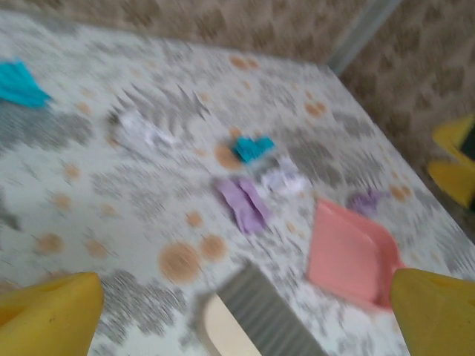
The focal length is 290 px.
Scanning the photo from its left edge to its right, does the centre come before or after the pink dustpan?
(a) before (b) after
a
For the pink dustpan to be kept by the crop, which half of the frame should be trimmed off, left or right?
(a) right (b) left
b
